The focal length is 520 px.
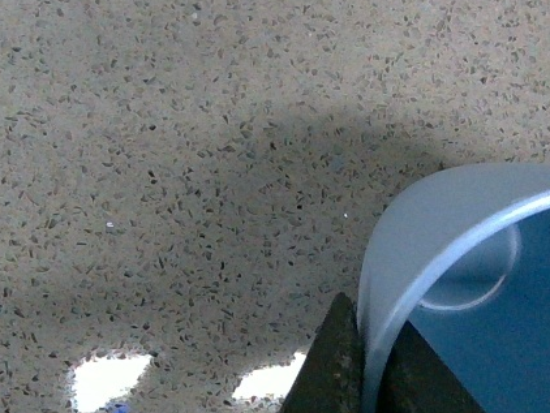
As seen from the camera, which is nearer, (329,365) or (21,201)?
(329,365)

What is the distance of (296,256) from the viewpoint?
0.178 metres

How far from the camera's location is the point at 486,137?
0.191m

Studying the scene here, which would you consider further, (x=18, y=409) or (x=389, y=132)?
(x=389, y=132)

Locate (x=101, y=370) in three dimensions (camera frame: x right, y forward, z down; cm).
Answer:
(-5.5, 16.6, 5.2)

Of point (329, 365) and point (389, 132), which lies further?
point (389, 132)

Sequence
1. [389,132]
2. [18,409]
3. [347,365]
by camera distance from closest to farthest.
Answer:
1. [347,365]
2. [18,409]
3. [389,132]

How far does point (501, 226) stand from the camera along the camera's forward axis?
0.230ft

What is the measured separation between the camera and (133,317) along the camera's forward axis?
0.168 metres

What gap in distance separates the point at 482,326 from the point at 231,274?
0.273 ft

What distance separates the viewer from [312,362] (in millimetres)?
79

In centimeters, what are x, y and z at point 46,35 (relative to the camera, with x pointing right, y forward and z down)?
(-7.3, 17.1, -5.4)

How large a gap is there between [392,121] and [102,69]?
0.100m

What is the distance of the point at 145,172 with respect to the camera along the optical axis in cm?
17.2

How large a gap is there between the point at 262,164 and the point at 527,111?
105mm

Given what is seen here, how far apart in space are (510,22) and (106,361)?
0.622 feet

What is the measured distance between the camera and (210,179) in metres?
0.175

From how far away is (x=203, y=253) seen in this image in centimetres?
17.3

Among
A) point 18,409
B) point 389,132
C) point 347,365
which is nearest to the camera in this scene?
point 347,365

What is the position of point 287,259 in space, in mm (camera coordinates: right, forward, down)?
(4, 177, 18)

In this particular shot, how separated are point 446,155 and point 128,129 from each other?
11.2cm

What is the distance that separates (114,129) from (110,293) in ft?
0.173

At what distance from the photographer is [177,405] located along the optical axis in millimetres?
169
